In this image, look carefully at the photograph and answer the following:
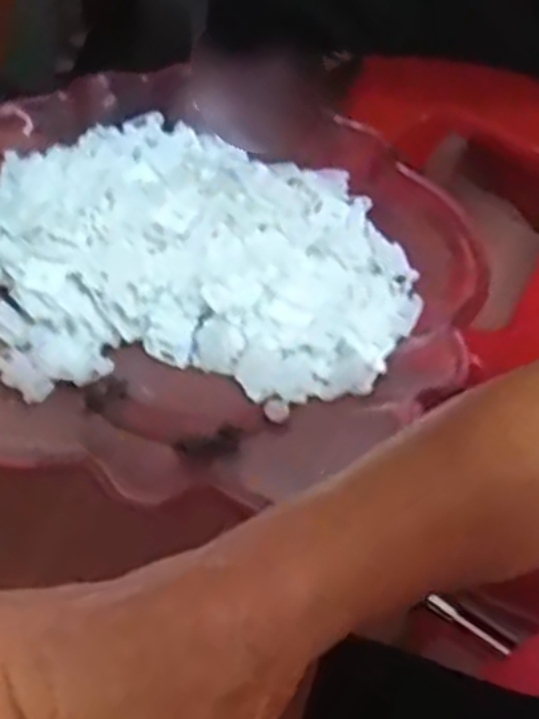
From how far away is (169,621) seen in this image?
0.206 meters

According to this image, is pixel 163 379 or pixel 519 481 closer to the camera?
pixel 519 481

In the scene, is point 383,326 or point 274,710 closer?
point 274,710

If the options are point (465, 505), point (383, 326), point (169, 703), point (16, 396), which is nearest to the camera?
point (169, 703)

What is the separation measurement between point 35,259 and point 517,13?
47.3 cm

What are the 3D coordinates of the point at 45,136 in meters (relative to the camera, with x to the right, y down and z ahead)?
(-0.112, -0.112, 0.447)

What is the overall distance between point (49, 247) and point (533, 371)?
0.220m

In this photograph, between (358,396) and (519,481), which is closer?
(519,481)

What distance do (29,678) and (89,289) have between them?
25.3 cm

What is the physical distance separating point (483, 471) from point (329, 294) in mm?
173

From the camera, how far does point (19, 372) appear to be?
1.308 feet

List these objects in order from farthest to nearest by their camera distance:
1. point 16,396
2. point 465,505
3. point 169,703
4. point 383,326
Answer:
point 383,326 → point 16,396 → point 465,505 → point 169,703

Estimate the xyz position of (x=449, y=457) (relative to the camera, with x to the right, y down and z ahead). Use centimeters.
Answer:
(5.3, 2.9, 27.5)

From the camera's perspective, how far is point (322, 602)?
0.227 meters

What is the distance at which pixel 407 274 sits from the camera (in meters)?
0.444

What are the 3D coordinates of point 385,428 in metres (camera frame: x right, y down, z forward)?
(0.048, 0.029, 0.386)

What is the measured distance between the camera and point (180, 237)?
43.2 centimetres

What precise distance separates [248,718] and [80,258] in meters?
0.258

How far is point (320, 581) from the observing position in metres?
0.229

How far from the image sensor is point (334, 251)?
1.457 ft

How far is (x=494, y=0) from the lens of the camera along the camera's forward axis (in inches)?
27.74

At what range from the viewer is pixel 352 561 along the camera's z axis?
0.774ft

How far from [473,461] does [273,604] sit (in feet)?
0.279
